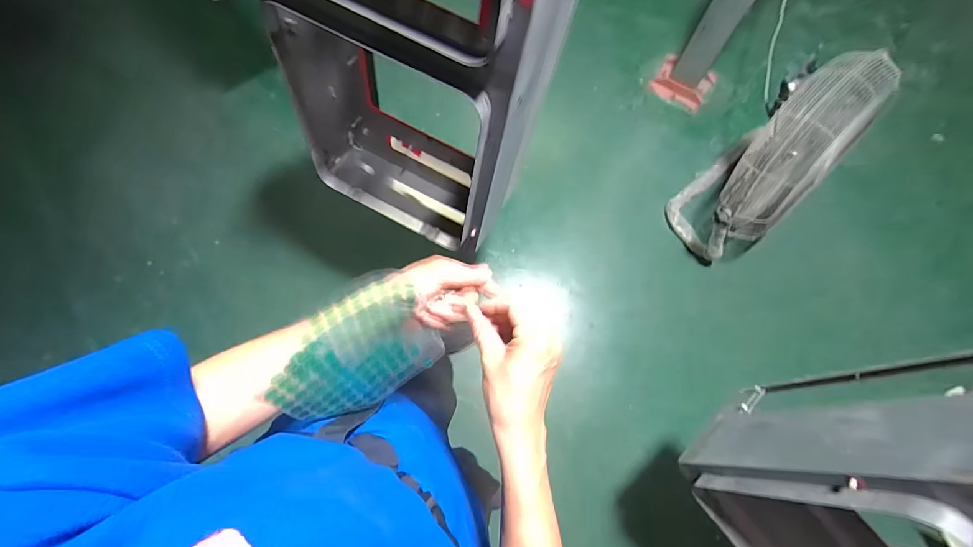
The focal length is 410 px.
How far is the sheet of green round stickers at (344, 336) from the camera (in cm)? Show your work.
Edge pixels: (266, 400), (414, 290)
Actual size ≈ 17.9 cm
Apparent size = √((414 - 266)² + (400 - 290)²) = 184 px
Distance from the camera = focal length × actual size / apparent size = 410 × 17.9 / 184 = 39.9 cm
